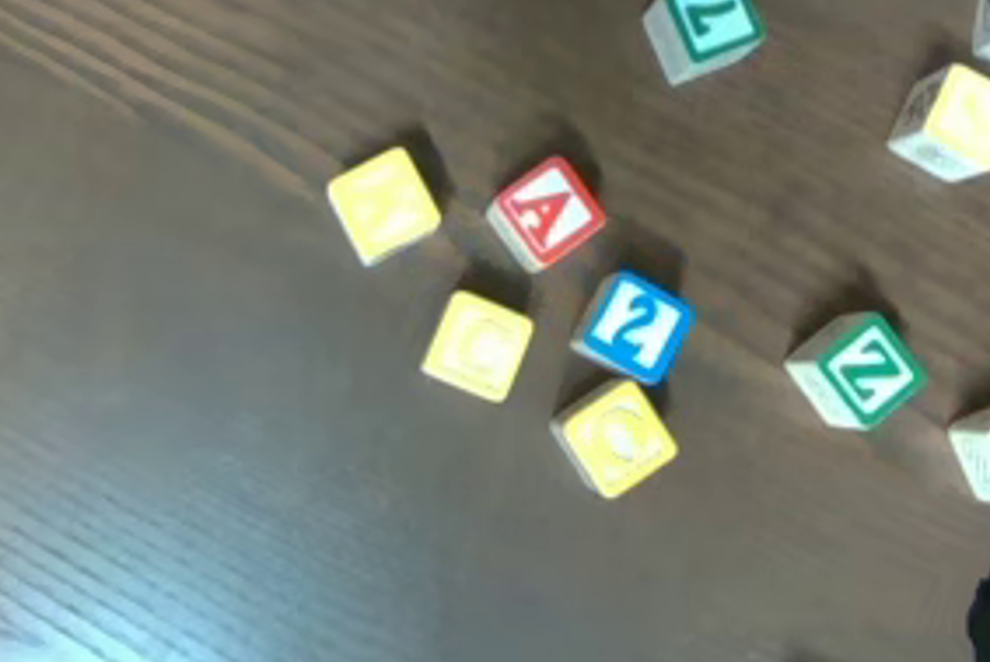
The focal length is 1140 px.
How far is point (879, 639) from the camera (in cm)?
40.9
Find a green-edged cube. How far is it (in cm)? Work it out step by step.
Pixel: (701, 22)
Edge pixels: (652, 45), (753, 5)
Size in the image = √((753 - 652)² + (45 - 5)²) = 109 px
Actual size ≈ 3.8 cm
Distance = focal length · actual size / size in the image = 1140 · 3.8 / 109 = 39.7 cm
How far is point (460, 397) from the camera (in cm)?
41.4
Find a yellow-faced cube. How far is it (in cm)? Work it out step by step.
Pixel: (606, 429)
Edge pixels: (590, 398), (640, 479)
Size in the image = √((640 - 590)² + (479 - 398)²) = 95 px
Actual size ≈ 3.2 cm
Distance = focal length · actual size / size in the image = 1140 · 3.2 / 95 = 38.4 cm
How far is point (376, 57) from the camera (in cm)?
43.1
